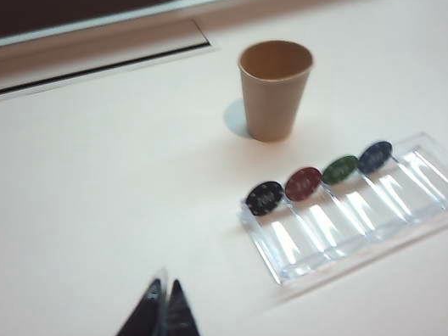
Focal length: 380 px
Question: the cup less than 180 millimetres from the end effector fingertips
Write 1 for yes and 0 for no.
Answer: 0

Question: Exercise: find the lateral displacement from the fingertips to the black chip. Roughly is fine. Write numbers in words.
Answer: sixty-four millimetres right

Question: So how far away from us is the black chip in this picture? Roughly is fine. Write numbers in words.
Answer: three hundred forty-six millimetres

